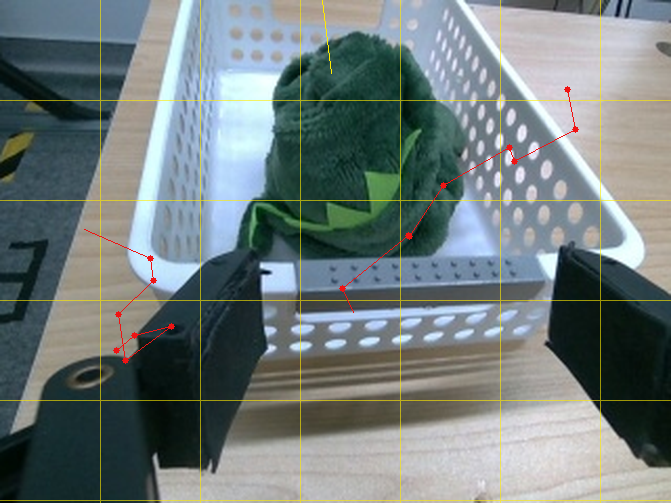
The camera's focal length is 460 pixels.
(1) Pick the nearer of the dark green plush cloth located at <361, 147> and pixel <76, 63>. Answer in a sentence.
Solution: Measured from the camera, the closer of the dark green plush cloth located at <361, 147> and pixel <76, 63> is the dark green plush cloth located at <361, 147>.
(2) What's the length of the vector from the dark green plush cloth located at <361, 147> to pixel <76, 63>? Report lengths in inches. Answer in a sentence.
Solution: The dark green plush cloth located at <361, 147> and pixel <76, 63> sit about 59.2 inches from each other.
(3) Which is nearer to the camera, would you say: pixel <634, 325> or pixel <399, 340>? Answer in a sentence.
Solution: Of pixel <634, 325> and pixel <399, 340>, the camera is closer to pixel <634, 325>.
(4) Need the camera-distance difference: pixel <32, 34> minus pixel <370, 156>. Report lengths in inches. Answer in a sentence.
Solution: Depth-wise, pixel <32, 34> exceeds pixel <370, 156> by 45.4 inches.
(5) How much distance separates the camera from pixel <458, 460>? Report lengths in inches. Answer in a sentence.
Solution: The distance from the camera to pixel <458, 460> comes out to 6.9 inches.
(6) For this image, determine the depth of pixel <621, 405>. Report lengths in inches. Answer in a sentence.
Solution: Measured from the camera, pixel <621, 405> is 3.0 inches away.
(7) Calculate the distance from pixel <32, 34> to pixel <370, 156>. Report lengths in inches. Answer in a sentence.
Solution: The distance from pixel <32, 34> to pixel <370, 156> is 61.1 inches.
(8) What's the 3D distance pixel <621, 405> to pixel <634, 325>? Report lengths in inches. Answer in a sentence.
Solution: The Euclidean distance from pixel <621, 405> to pixel <634, 325> measures 0.6 inches.
